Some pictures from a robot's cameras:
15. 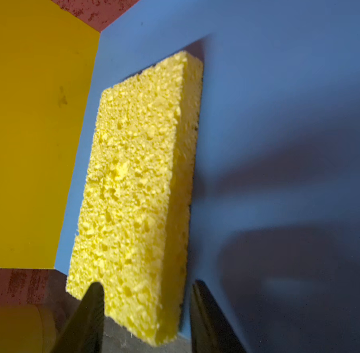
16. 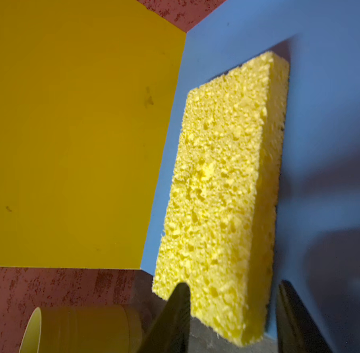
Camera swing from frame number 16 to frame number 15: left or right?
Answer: Right.
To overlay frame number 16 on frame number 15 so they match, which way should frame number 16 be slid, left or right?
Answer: Left.
